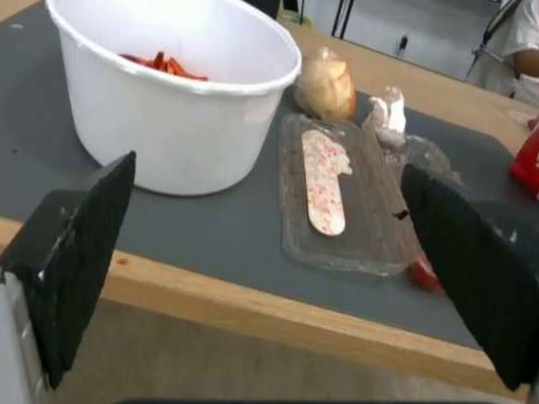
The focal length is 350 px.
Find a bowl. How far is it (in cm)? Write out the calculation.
Position in the image: (196, 132)
Opposite edges: (59, 29), (266, 130)
Span in the image = √((266 − 59)² + (130 − 29)²) = 230 px
Actual span ≈ 17.2 cm
Distance = focal length × actual span ÷ span in the image = 350 × 17.2 ÷ 230 = 26.2 cm
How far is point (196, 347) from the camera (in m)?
1.077
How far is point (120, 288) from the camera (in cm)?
24.4
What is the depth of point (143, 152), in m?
0.268
